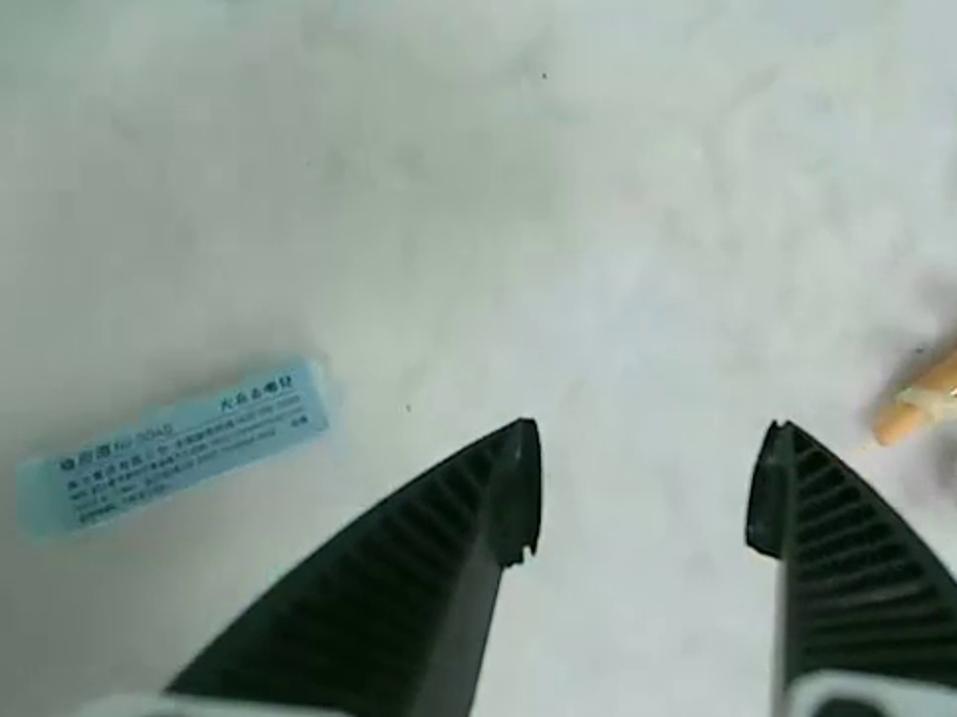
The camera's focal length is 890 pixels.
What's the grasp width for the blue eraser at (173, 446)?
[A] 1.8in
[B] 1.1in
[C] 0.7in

C

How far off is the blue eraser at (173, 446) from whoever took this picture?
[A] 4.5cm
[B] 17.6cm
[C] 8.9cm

B

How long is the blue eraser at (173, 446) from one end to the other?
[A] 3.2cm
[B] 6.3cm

B

